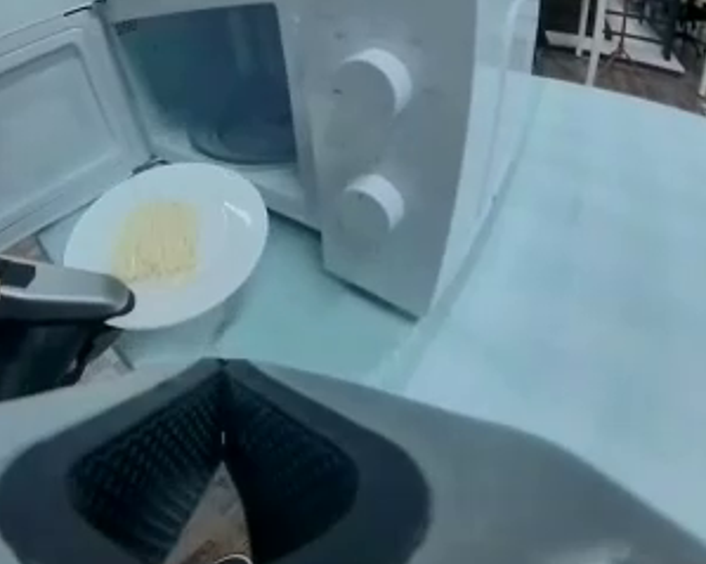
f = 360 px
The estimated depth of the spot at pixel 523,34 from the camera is 23.8 cm.
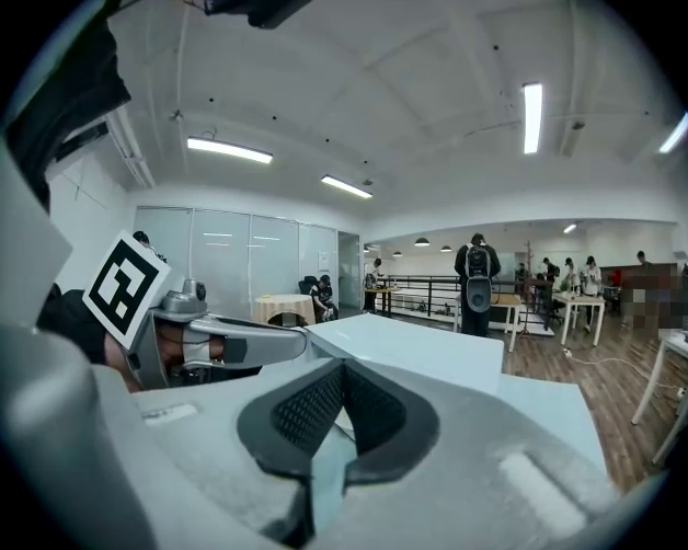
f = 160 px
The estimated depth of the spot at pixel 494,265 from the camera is 166.9 cm.
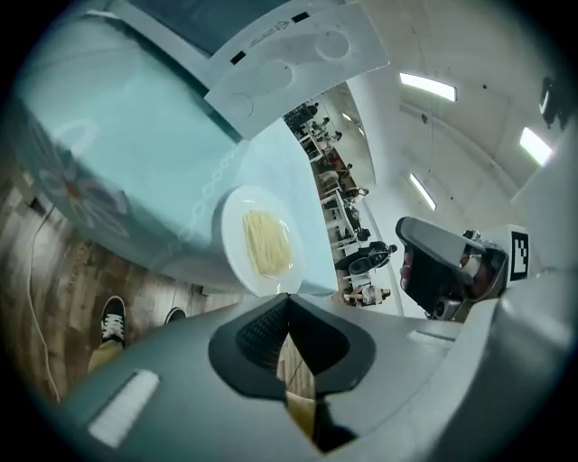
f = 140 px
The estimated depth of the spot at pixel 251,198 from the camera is 15.9 cm.
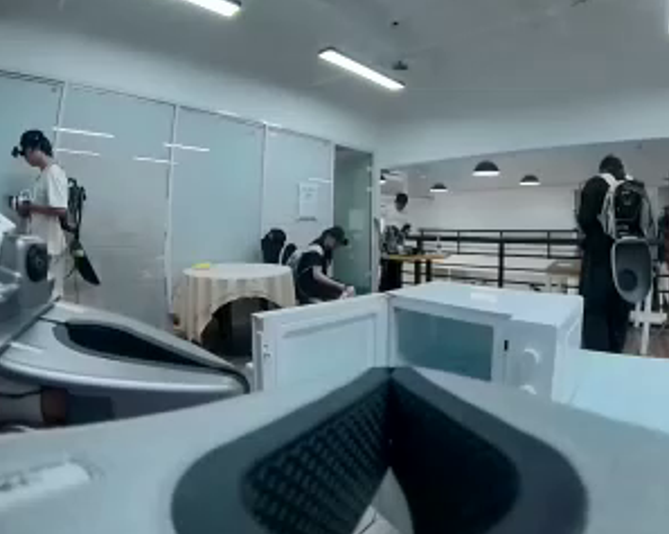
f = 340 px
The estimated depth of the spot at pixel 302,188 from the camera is 415.8 cm.
